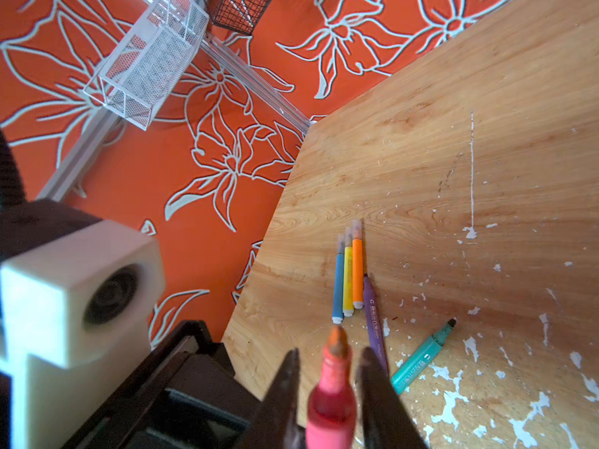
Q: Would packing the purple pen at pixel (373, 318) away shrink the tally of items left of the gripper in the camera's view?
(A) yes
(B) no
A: (B)
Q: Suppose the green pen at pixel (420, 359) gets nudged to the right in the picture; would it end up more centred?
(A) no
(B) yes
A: (A)
